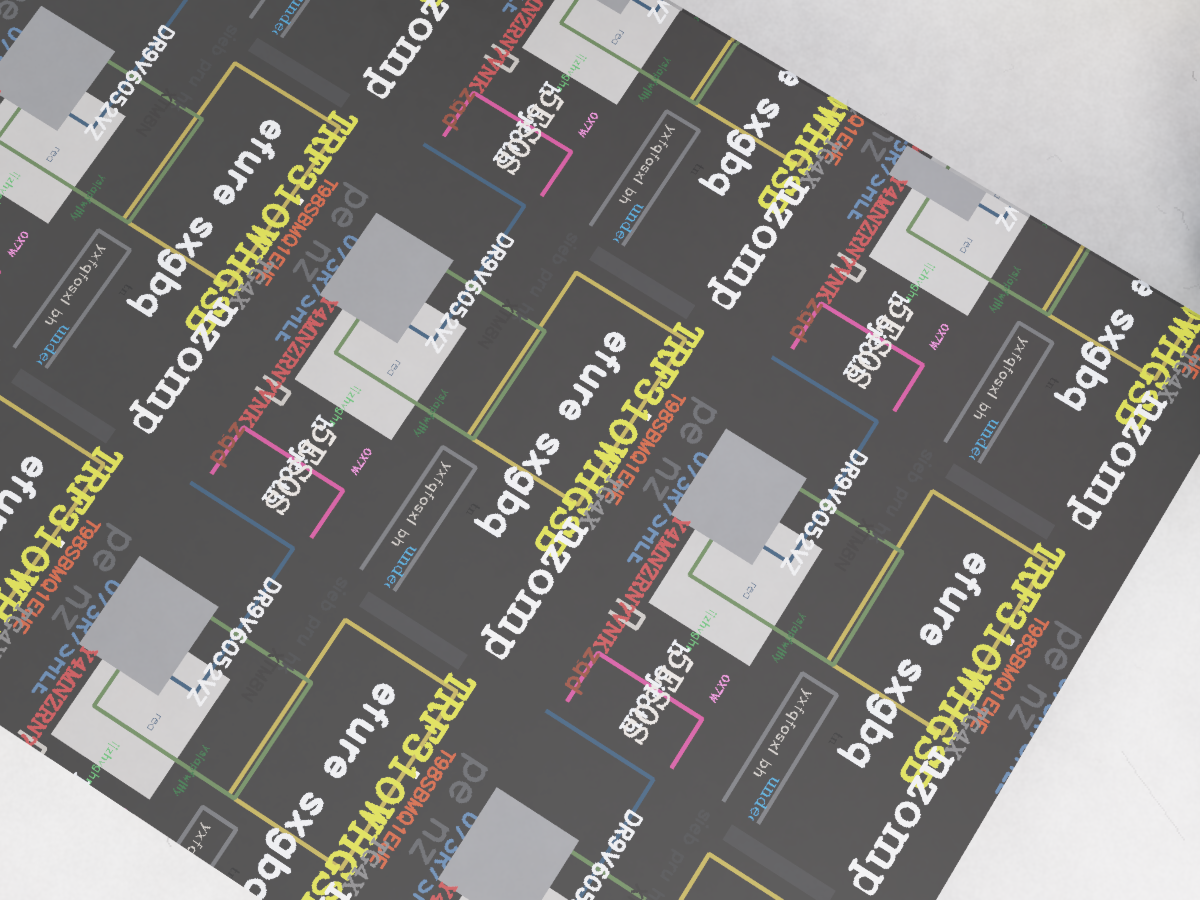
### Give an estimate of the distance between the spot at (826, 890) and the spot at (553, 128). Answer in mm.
Estimated: 128 mm.

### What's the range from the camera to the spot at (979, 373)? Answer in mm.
It's roughly 337 mm from the lens.

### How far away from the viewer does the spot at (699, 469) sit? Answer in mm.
Estimated at 334 mm.

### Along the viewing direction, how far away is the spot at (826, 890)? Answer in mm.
It's about 321 mm away.

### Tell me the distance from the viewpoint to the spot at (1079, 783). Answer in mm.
Its depth is about 351 mm.

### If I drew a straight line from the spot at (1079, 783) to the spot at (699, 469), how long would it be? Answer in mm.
About 84 mm, straight-line.

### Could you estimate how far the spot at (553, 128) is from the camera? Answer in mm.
Depth: 346 mm.

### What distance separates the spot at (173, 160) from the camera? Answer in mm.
344 mm.

